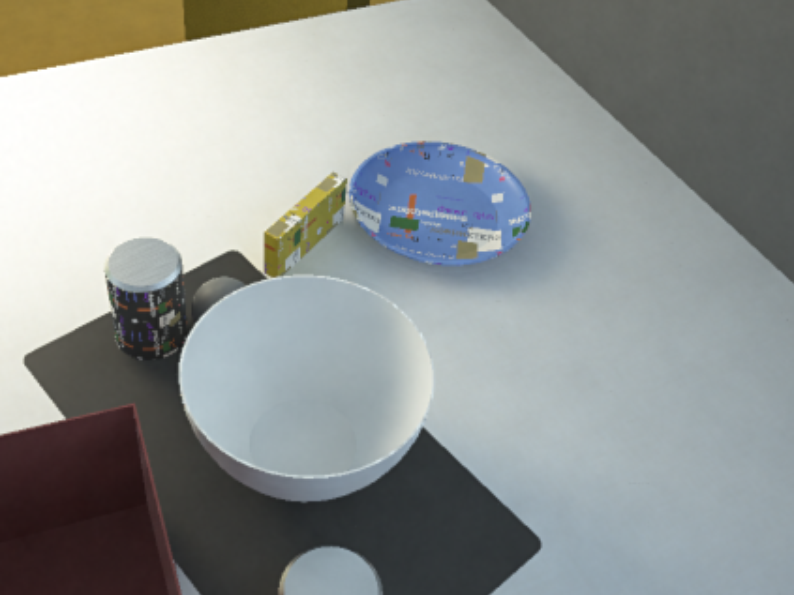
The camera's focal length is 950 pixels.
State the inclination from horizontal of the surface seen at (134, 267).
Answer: Roughly 0°.
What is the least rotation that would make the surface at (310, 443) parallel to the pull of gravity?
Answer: Roughly 90°.
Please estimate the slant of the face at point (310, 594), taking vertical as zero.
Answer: Roughly 90°.
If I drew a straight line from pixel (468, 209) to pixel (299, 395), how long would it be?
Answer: Roughly 35.7 cm.
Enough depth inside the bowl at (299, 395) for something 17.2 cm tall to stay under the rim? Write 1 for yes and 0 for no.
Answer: 0
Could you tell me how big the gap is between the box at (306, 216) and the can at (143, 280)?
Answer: Roughly 11.1 cm.
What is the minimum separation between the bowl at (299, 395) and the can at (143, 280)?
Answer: Roughly 6.1 cm.
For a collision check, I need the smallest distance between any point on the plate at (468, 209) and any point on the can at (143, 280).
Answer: Roughly 23.3 cm.
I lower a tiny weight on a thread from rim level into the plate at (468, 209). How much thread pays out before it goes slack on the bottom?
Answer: Roughly 2.3 cm.
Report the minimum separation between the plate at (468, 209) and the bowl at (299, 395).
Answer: Roughly 17.1 cm.
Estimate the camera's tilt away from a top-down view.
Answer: Roughly 43°.
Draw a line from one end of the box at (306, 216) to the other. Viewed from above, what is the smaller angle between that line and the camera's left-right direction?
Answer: Roughly 58°.
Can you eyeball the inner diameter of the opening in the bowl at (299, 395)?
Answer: Roughly 21.7 cm.
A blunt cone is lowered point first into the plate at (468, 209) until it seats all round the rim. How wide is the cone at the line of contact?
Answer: Roughly 21.2 cm.
